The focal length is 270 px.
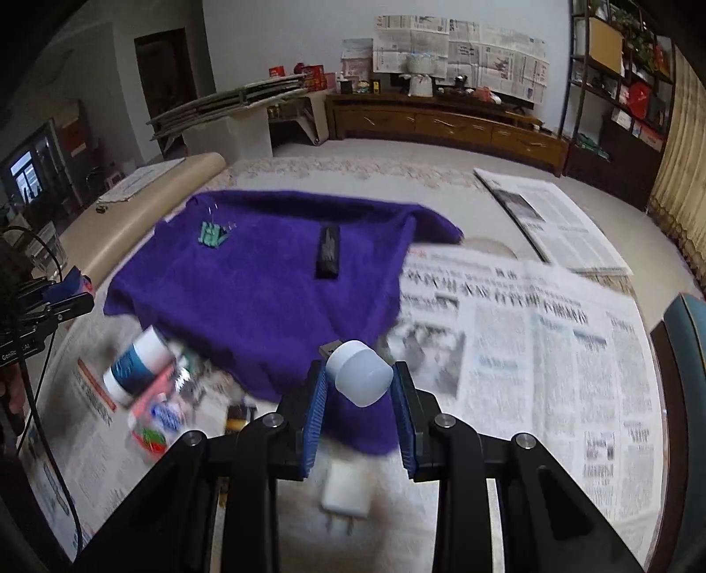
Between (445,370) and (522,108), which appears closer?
(445,370)

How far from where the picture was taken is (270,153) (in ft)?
5.072

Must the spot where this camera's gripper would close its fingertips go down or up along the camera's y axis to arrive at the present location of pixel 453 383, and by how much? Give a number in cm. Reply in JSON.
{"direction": "down", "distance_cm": 2.5}

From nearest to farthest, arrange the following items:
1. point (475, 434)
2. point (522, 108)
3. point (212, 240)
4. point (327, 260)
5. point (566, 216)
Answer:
point (475, 434) → point (327, 260) → point (212, 240) → point (566, 216) → point (522, 108)

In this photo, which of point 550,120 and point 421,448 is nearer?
point 421,448

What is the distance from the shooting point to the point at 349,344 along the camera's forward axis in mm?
114

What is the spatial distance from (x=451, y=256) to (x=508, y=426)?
18.2 centimetres

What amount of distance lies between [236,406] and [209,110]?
4.982 ft

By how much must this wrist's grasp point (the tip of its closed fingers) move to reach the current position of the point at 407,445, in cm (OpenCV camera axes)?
(1.3, 0.6, -5.8)

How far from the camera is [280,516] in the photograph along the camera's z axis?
0.425 ft

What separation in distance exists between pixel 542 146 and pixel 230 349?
7.129 ft

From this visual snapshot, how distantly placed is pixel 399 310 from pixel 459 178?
31.4cm

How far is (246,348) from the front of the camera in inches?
6.75

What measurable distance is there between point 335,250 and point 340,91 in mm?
2037

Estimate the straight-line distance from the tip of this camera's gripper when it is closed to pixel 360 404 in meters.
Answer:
0.019

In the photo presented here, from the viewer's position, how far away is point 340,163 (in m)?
0.470

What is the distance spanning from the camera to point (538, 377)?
18.0 centimetres

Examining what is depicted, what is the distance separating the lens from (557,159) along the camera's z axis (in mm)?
1388

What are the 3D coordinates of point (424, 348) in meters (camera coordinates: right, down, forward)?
(0.052, 0.037, 0.208)

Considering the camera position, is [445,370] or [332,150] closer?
[445,370]

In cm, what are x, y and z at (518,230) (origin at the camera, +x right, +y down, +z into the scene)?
(21.4, -9.4, 31.0)

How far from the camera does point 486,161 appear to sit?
5.036 ft

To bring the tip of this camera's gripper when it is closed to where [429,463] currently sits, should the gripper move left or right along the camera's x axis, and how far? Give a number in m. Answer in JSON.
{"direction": "right", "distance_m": 0.018}

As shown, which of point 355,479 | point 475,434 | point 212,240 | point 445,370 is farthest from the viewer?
point 212,240

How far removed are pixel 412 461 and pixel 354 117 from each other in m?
2.164

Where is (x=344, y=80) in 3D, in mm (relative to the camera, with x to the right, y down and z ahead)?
(-106, -1662, 1552)

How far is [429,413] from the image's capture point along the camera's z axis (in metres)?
0.081
